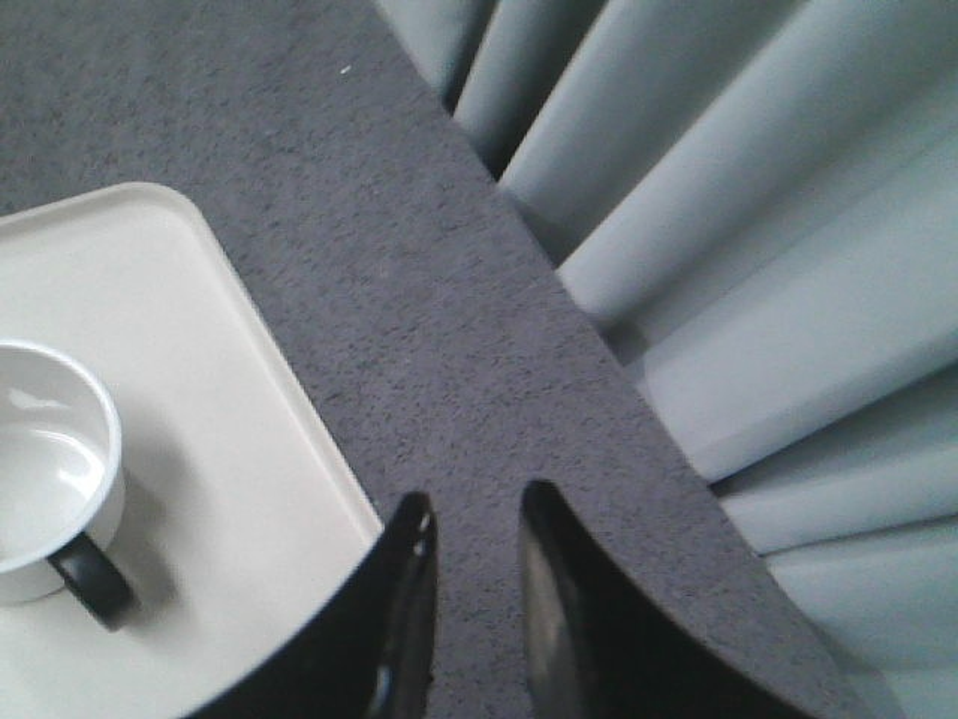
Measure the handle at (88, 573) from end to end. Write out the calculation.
Real span ≈ 3.8 cm
Edge pixels: (64, 545), (125, 616)
Span in the image = √((125 − 64)² + (616 − 545)²) = 94 px
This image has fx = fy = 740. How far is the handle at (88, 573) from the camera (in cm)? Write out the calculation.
Distance = focal length × real span / span in the image = 740 × 3.8 / 94 = 29.9 cm
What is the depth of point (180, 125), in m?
0.472
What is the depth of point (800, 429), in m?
0.414
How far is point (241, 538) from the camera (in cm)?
37.2
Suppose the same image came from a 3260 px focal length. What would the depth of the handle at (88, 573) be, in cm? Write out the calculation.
Distance = focal length × real span / span in the image = 3260 × 3.8 / 94 = 131.8 cm
